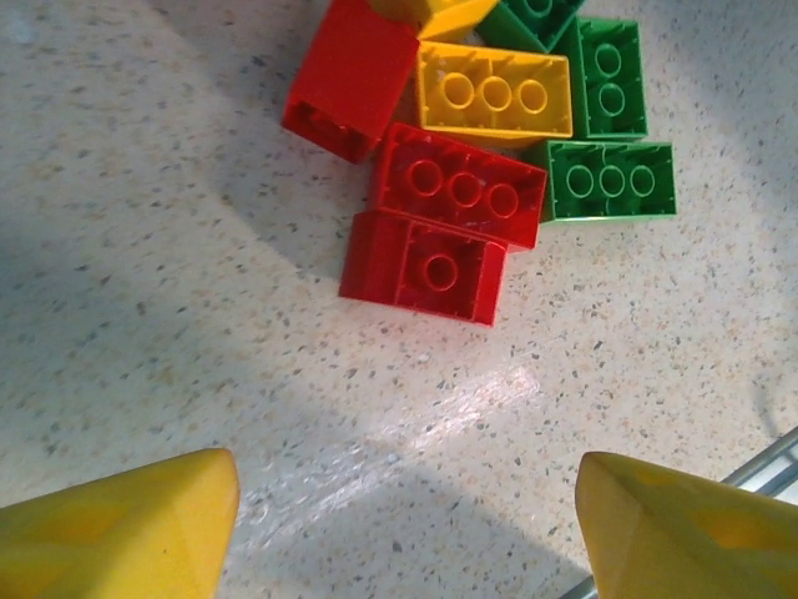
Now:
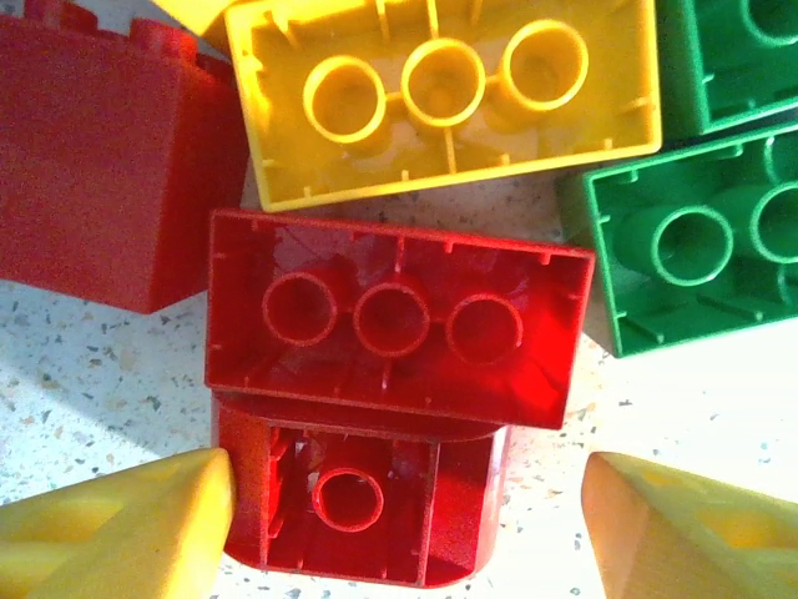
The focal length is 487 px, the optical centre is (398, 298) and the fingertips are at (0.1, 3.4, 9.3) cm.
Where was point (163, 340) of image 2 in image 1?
[310, 189]
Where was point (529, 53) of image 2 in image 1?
[523, 92]
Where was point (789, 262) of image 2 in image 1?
[611, 196]
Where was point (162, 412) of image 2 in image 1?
[297, 234]
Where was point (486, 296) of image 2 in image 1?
[505, 184]
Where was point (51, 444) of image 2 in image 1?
[215, 243]
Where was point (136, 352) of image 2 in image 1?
[291, 193]
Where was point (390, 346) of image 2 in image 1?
[464, 202]
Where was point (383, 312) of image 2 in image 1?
[457, 189]
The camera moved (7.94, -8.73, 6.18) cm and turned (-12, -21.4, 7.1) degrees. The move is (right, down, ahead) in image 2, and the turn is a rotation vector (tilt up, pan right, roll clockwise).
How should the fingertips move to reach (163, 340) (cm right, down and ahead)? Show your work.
In image 1: (310, 189)
Lens distortion: small
Corrected for the turn = (310, 189) rotated by (12, 21.4, -7.1) degrees = (474, 76)
Parallax in x = 474 − 163 = 311 px
Pixels from centre = 474 − 398 = 76 px
Depth = (focal length × move right − pixels from centre × move ahead) / parallax = (487 × 7.94 − 76 × 6.18) / 311 = (3866.78 − 469.68) / 311 = 3397.1 / 311 = 10.9 cm
Right of the camera = (x − centre x) × depth / focal length = (163 − 398) × 10.9 / 487 = -5.3 cm
Down from the camera = (y − centre y) × depth / focal length = (340 − 298) × 10.9 / 487 = 0.9 cm
Offset = (right, down, depth) − fingertips = (-5.3, 0.9, 10.9) − (0.1, 3.4, 9.3) = (-5.4, -2.5, 1.6) cm
Between the fingers? no
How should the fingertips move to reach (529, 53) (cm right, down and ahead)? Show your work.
In image 1: (523, 92)
Lens distortion: small
Corrected for the turn = (523, 92) rotated by (12, 21.4, -7.1) degrees = (740, -136)
Parallax in x = 740 − 529 = 211 px
Pixels from centre = 740 − 398 = 342 px
Depth = (focal length × move right − pixels from centre × move ahead) / parallax = (487 × 7.94 − 342 × 6.18) / 211 = (3866.78 − 2113.56) / 211 = 1753.22 / 211 = 8.3 cm
Right of the camera = (x − centre x) × depth / focal length = (529 − 398) × 8.3 / 487 = 2.2 cm
Down from the camera = (y − centre y) × depth / focal length = (53 − 298) × 8.3 / 487 = -4.2 cm
Offset = (right, down, depth) − fingertips = (2.2, -4.2, 8.3) − (0.1, 3.4, 9.3) = (2.1, -7.6, -1.0) cm
Between the fingers? no
